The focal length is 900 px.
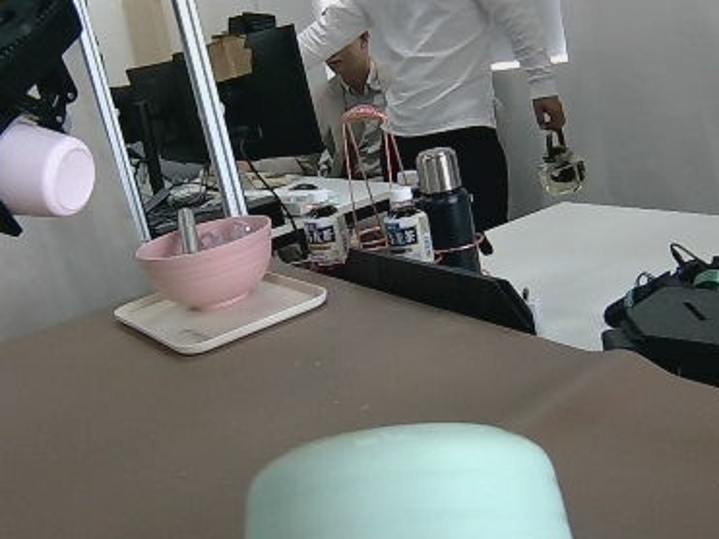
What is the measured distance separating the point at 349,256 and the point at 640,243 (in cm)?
52.2

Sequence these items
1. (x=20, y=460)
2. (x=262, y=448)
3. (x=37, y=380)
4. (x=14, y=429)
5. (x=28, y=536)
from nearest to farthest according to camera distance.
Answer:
(x=28, y=536) → (x=262, y=448) → (x=20, y=460) → (x=14, y=429) → (x=37, y=380)

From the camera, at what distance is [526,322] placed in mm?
960

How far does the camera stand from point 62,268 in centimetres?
195.0

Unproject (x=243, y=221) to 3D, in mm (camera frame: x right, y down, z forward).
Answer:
(-178, -73, 1369)

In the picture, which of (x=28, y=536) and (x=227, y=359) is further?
(x=227, y=359)

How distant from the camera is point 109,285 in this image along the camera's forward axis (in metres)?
1.995

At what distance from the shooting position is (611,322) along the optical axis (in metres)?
1.038

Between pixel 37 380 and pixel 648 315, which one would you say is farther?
pixel 37 380

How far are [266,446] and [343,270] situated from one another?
1.681 ft

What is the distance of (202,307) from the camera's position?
4.110ft

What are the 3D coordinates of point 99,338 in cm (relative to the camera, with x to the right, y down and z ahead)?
(-36.5, 9.7, 126.0)

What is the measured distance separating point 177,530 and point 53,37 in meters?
0.390

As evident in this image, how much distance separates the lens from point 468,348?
93.4 centimetres

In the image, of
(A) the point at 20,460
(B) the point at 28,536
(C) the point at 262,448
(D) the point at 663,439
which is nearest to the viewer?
(D) the point at 663,439

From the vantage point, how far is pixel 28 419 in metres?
1.009

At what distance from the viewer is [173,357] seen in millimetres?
1109

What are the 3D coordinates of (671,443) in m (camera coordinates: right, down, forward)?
(0.234, 0.130, 0.673)

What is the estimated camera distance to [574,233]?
162.3cm

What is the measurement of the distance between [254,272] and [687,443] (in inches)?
28.30

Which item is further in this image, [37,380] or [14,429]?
[37,380]

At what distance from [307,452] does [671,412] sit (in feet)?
2.105

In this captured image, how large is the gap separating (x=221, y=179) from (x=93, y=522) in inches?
31.88
